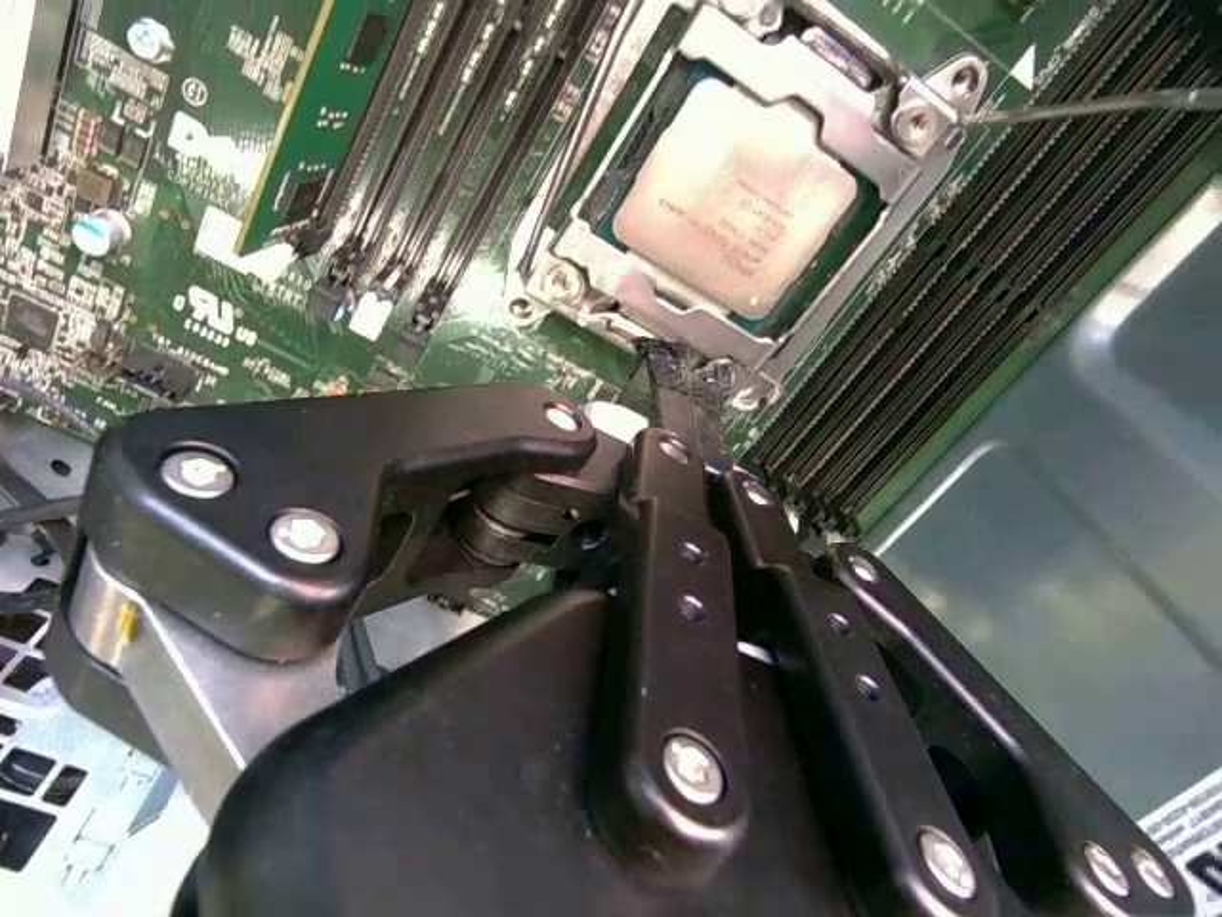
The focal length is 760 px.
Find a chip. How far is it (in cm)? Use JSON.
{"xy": [736, 201], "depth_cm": 16.4}
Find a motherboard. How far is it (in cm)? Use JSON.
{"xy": [270, 199], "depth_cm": 14.4}
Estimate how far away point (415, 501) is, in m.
0.09
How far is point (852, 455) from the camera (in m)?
0.20
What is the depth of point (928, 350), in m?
0.19
